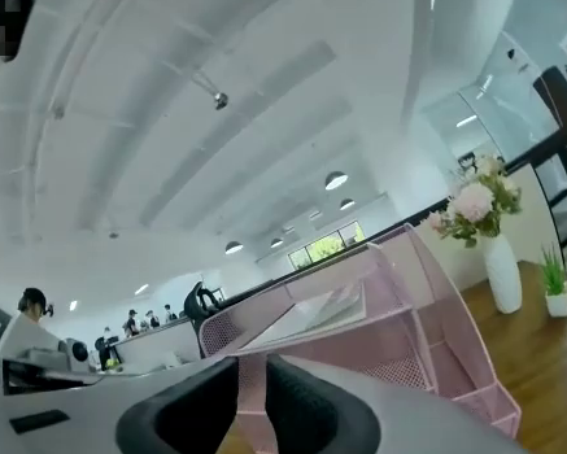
[request] depth of the spot at pixel 134,190
Measure in feet.
[reply] about 10.2 feet
[request] depth of the spot at pixel 114,152
Measure in feet.
[reply] about 7.4 feet
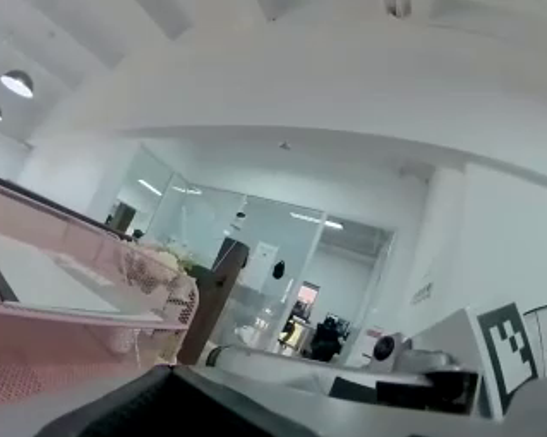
[request] depth of the spot at pixel 321,167
Measure in feet.
[reply] about 12.7 feet
[request] depth of the spot at pixel 59,233
Measure in feet.
[reply] about 1.1 feet
